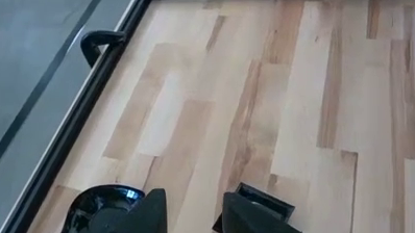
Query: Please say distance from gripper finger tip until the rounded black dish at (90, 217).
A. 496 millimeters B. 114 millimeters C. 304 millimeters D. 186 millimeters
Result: C
